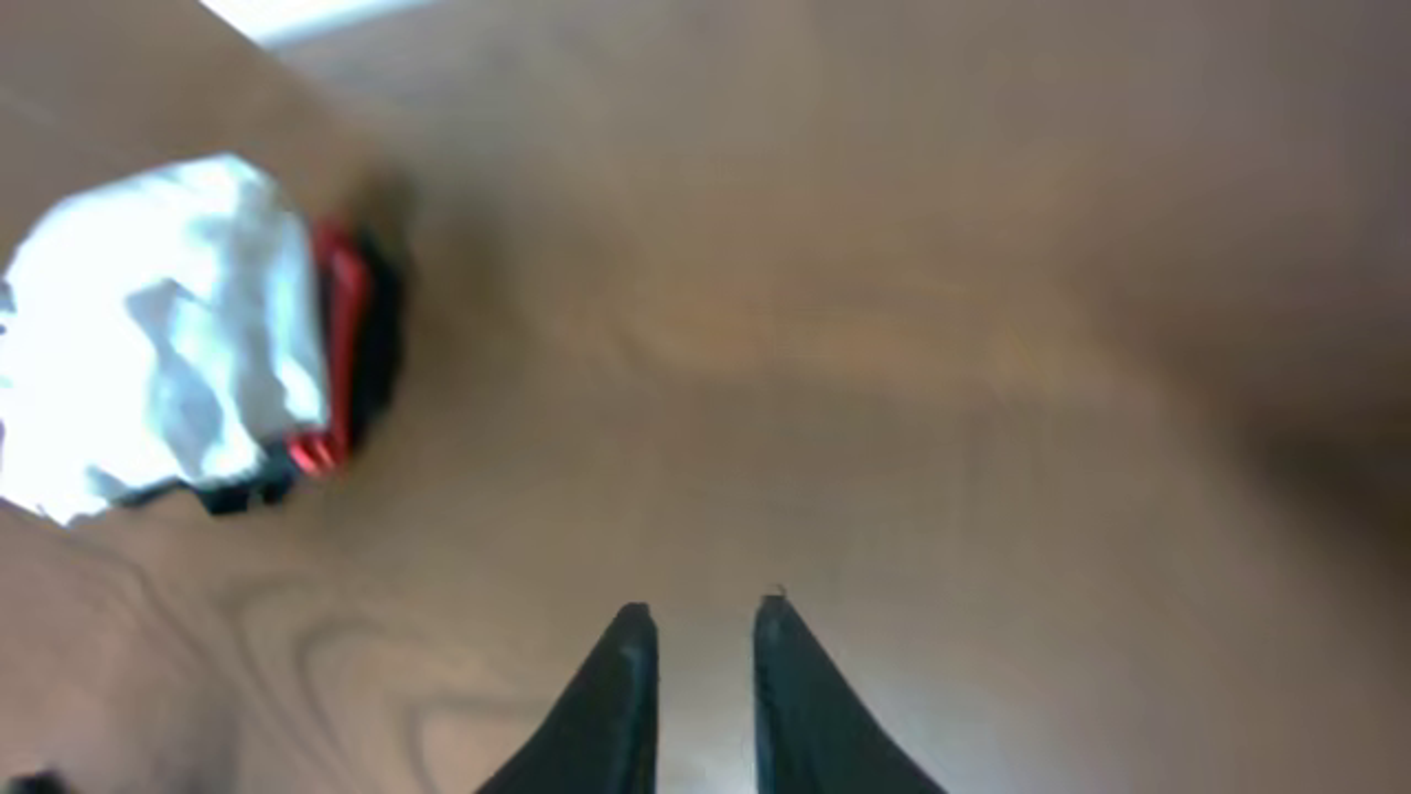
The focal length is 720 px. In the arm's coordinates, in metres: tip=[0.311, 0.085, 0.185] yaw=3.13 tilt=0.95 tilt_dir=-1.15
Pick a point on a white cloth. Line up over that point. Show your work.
White cloth: pixel (164, 338)
Going straight down, the gripper lands at: (978, 686)
Gap right in the picture ≈ -0.403 m
Gap up in the picture ≈ 0.183 m
Picture right, in the arm's axes = (cos(yaw), sin(yaw)) = (cos(3.13), sin(3.13)) = (-1.000, 0.012)
Picture up, in the arm's axes = (-sin(yaw), cos(yaw)) = (-0.012, -1.000)
Move = gap right × picture right + gap up × picture up = -0.403 × (-1.000, 0.012) + 0.183 × (-0.012, -1.000) = (0.401, -0.188) m
Target = tip + move = (0.311, 0.085) + (0.401, -0.188) = (0.712, -0.103) m
Length of the move = √(0.401² + (-0.188)²) = 0.443 m
Already lined up (within 0.02 m)? 0.443 ≥ 0.02, so no
